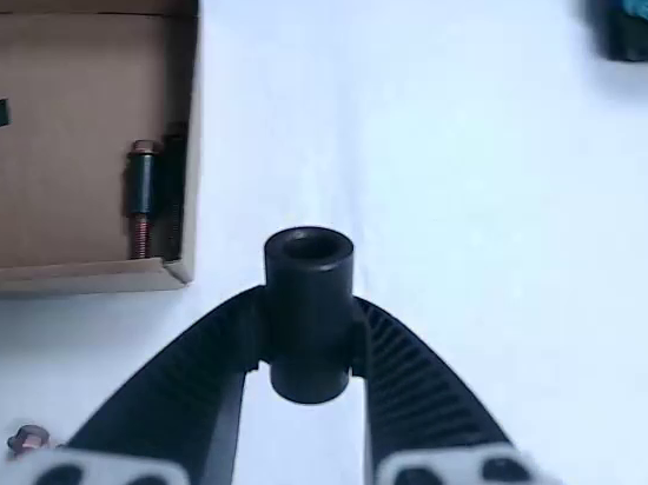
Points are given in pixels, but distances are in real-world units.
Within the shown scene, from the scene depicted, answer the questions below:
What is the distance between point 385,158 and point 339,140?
0.098ft

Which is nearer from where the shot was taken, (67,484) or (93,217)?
(67,484)

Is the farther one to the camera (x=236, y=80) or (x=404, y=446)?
(x=236, y=80)

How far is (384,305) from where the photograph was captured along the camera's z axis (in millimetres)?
301

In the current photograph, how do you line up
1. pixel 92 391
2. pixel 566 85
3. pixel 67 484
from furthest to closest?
pixel 566 85 > pixel 92 391 > pixel 67 484

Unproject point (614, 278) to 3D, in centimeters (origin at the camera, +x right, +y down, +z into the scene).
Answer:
(16.8, 2.1, 31.0)

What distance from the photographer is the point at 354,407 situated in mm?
288

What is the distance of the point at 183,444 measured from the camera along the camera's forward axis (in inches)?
3.32

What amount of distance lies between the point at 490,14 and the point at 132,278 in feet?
0.898

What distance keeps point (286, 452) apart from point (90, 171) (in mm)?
194

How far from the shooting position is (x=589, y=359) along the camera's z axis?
29.9cm

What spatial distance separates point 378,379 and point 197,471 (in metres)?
0.039

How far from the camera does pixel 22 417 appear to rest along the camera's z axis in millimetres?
283

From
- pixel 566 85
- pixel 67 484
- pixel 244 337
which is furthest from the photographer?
pixel 566 85

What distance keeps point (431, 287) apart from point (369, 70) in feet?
0.463

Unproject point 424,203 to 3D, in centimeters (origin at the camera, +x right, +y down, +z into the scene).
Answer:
(6.0, -2.3, 31.5)

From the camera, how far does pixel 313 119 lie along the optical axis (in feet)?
1.061

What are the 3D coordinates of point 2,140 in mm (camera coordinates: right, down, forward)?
(-189, -60, 314)

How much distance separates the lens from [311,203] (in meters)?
0.312

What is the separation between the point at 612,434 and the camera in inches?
11.48

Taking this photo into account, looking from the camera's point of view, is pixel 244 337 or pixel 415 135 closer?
pixel 244 337

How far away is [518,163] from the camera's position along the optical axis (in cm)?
32.2
